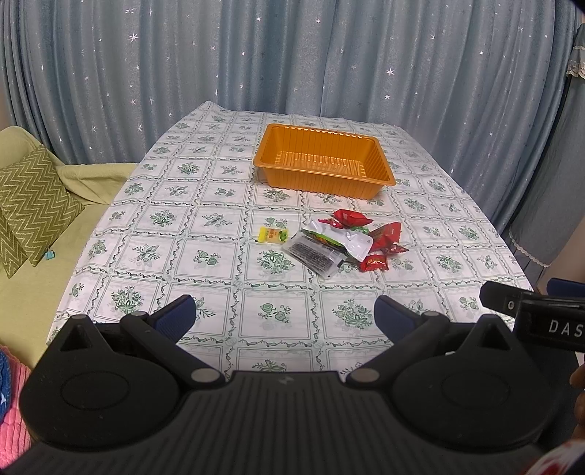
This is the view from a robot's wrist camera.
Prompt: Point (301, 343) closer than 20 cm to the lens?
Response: nope

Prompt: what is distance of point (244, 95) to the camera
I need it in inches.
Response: approx. 36.4 in

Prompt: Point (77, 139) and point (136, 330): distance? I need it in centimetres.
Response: approx. 134.9 cm

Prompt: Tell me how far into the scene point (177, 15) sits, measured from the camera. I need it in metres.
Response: approx. 0.673 m

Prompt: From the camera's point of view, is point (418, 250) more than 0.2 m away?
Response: yep

